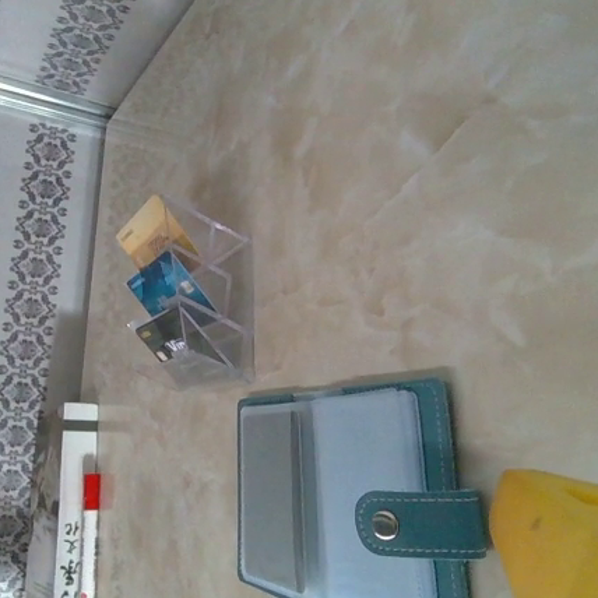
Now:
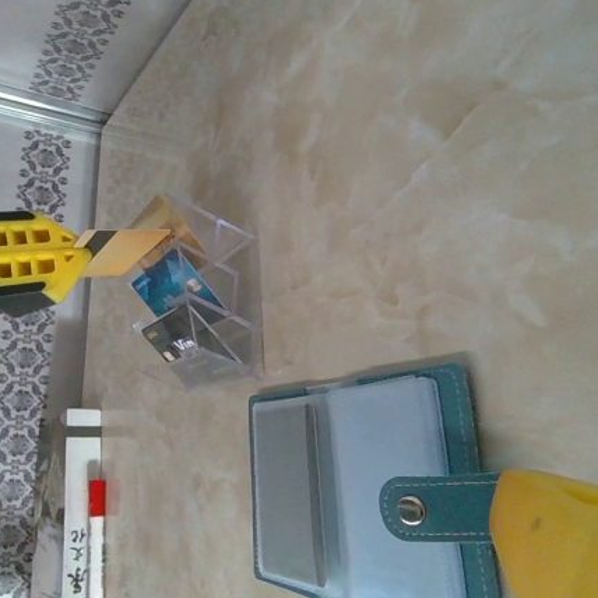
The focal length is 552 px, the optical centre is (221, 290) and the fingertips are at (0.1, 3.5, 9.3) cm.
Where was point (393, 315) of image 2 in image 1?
[379, 325]
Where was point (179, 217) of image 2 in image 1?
[173, 219]
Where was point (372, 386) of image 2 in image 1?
[355, 396]
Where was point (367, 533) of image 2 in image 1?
[344, 543]
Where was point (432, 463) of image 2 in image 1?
[409, 477]
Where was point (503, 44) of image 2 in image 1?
[495, 58]
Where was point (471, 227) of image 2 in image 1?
[457, 242]
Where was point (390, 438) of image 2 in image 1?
[370, 450]
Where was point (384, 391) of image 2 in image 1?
[367, 403]
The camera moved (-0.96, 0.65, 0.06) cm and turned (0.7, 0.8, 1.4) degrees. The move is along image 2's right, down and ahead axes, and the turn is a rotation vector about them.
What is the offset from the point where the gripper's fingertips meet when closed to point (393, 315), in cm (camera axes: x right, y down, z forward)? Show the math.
In image 1: (379, 325)
Lens distortion: small
Corrected for the turn = (379, 325) rotated by (-0.7, -0.8, -1.4) degrees = (372, 328)
Parallax in x = 372 - 393 = -21 px
Pixels from centre = 372 - 221 = 151 px
Depth = (focal length · move right - pixels from centre · move ahead) / parallax = (552 · (-0.96) - 151 · 0.06) / (-21) = (-529.92 - 9.06) / (-21) = -538.98 / (-21) = 25.7 cm
Right of the camera = (x - centre x) · depth / focal length = (393 - 221) · 25.7 / 552 = 8.0 cm
Down from the camera = (y - centre y) · depth / focal length = (315 - 290) · 25.7 / 552 = 1.2 cm
From the fingertips = (right, down, depth) - fingertips = (8.0, 1.2, 25.7) - (0.1, 3.5, 9.3) = (7.9, -2.3, 16.4) cm
Between the fingers? no
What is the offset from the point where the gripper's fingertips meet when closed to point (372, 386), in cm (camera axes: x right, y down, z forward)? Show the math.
In image 1: (355, 396)
Lens distortion: small
Corrected for the turn = (355, 396) rotated by (-0.7, -0.8, -1.4) degrees = (350, 399)
Parallax in x = 350 - 372 = -22 px
Pixels from centre = 350 - 221 = 129 px
Depth = (focal length · move right - pixels from centre · move ahead) / parallax = (552 · (-0.96) - 129 · 0.06) / (-22) = (-529.92 - 7.74) / (-22) = -537.66 / (-22) = 24.4 cm
Right of the camera = (x - centre x) · depth / focal length = (372 - 221) · 24.4 / 552 = 6.7 cm
Down from the camera = (y - centre y) · depth / focal length = (386 - 290) · 24.4 / 552 = 4.2 cm
From the fingertips = (right, down, depth) - fingertips = (6.7, 4.2, 24.4) - (0.1, 3.5, 9.3) = (6.6, 0.7, 15.1) cm
Between the fingers? no
